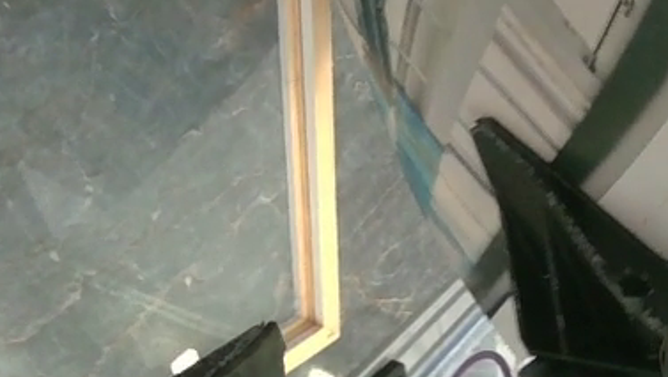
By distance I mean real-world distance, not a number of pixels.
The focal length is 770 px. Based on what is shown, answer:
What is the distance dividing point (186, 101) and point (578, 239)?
9.31 inches

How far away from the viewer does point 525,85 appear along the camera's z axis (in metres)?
0.23

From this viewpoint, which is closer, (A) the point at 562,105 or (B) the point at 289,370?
(A) the point at 562,105

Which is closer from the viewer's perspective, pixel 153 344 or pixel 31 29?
pixel 31 29

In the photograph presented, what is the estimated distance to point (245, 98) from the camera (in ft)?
1.40

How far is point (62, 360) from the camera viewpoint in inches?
14.88

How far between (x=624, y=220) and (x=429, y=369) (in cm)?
46.5

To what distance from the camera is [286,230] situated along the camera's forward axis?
0.47m

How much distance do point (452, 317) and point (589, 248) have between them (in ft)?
1.54

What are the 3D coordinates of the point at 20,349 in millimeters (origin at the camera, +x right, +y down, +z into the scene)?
(-133, 71, 360)

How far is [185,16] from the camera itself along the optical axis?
38.8 cm

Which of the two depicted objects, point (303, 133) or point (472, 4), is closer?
point (472, 4)

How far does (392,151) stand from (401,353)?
175 mm

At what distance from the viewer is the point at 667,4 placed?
0.17m

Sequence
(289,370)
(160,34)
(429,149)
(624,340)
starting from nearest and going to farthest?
1. (624,340)
2. (429,149)
3. (160,34)
4. (289,370)

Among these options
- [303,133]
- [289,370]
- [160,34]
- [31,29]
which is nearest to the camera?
[31,29]

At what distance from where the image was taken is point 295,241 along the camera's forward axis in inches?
18.88

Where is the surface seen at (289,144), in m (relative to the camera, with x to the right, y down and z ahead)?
(-0.023, -0.025, 0.457)

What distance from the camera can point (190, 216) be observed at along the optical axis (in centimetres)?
41.7

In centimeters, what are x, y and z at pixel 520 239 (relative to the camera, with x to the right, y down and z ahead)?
(6.2, 1.7, 24.9)

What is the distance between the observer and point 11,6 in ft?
1.07

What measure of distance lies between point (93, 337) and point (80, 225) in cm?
5.7

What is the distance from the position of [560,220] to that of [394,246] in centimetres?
35.0
